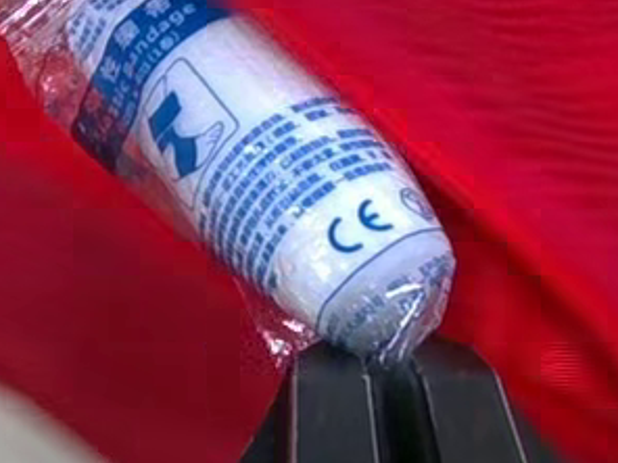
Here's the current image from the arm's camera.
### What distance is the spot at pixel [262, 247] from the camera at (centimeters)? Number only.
8.8

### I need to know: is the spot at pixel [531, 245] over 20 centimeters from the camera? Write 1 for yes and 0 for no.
0

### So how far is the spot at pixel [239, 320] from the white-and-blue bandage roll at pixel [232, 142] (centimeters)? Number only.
2.3

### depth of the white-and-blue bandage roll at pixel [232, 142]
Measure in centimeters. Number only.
9.1

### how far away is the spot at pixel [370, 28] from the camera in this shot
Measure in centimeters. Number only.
10.2

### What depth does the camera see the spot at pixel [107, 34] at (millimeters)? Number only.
102

